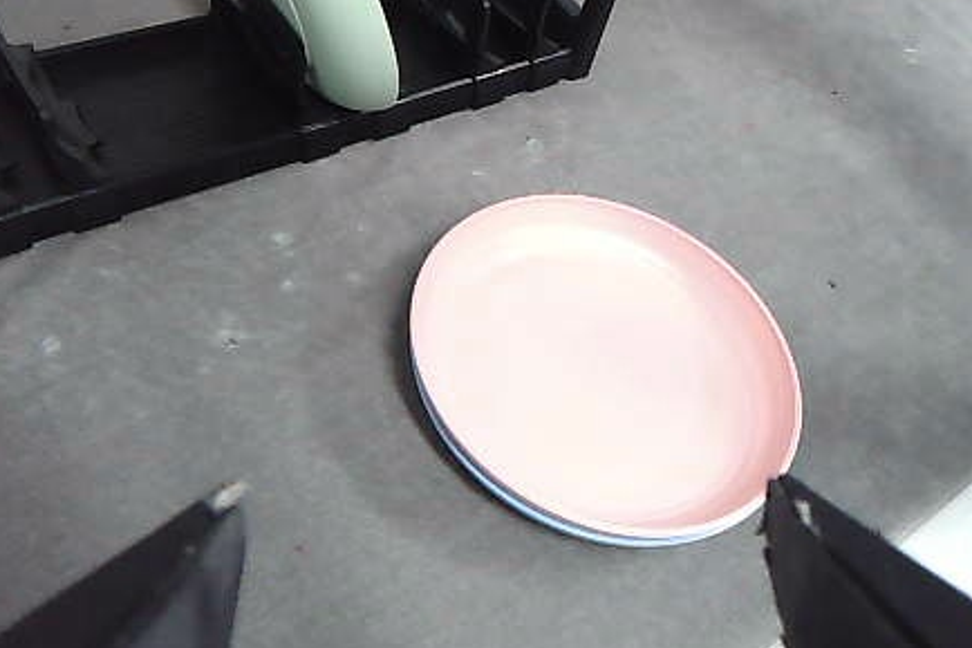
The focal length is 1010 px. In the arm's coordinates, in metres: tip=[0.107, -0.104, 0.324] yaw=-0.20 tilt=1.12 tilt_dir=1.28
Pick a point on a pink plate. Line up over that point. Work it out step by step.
Pink plate: at (608, 368)
Where the gripper would land: below the picture
Offset right in the picture ≈ 0.108 m
Offset up in the picture ≈ 0.258 m
Picture right, in the arm's axes = (cos(yaw), sin(yaw)) = (cos(-0.20), sin(-0.20)) = (0.980, -0.199)
Picture up, in the arm's axes = (-sin(yaw), cos(yaw)) = (0.199, 0.980)
Move = offset right × picture right + offset up × picture up = 0.108 × (0.980, -0.199) + 0.258 × (0.199, 0.980) = (0.157, 0.231) m
Target = tip + move = (0.107, -0.104) + (0.157, 0.231) = (0.264, 0.127) m
Distance to move = √(0.157² + 0.231²) = 0.279 m
Lined up to begin with (within 0.02 m)? 0.279 ≥ 0.02, so no
